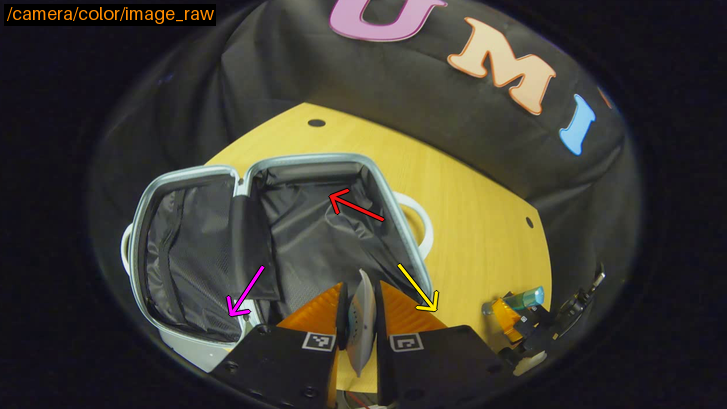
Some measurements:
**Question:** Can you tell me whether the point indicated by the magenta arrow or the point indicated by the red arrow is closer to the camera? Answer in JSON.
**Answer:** {"answer": "point indicated by the magenta arrow"}

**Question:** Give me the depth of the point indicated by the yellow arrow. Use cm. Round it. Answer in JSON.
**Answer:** {"answer_cm": 26}

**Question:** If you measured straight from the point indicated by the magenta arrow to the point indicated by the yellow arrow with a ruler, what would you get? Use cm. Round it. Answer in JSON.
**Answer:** {"answer_cm": 32}

